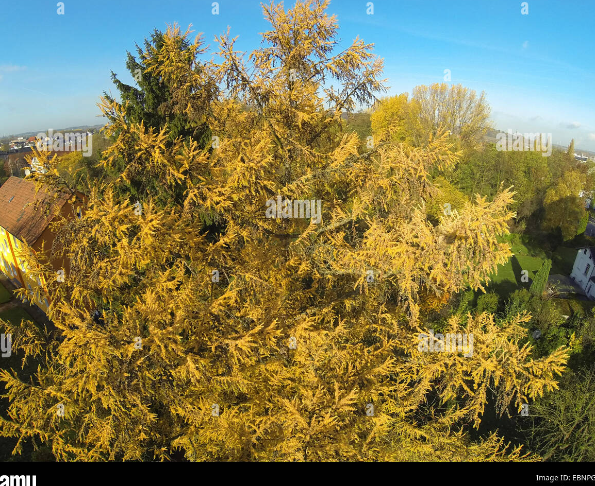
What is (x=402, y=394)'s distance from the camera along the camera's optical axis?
747 cm

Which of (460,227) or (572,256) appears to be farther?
(572,256)

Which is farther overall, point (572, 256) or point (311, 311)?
point (572, 256)

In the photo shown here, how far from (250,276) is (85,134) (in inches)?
323

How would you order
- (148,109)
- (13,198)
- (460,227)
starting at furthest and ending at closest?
(13,198) → (148,109) → (460,227)

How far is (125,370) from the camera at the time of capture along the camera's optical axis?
4.94 metres

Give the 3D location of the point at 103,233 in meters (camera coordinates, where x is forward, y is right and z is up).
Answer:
(5.32, -3.17, 0.16)

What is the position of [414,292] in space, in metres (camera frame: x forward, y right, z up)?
(5.61, 1.98, -0.83)

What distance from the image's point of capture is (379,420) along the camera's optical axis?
6219mm

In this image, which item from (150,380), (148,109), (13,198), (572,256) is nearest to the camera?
(150,380)

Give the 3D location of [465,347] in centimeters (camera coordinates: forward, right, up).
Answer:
(592, 298, -185)

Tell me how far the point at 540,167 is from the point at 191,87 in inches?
1779

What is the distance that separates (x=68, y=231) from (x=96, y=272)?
887mm

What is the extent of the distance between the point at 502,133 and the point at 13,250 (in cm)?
3192

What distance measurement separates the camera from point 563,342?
629 inches

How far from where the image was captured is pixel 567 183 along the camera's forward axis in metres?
34.7

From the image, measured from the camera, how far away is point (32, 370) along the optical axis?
51.3 feet

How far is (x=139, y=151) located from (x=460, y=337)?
6771 mm

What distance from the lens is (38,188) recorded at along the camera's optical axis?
5.52 meters

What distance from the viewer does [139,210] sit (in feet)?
20.0

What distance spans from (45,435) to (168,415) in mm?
2241

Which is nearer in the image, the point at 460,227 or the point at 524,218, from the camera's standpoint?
the point at 460,227

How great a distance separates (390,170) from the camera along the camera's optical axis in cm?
668
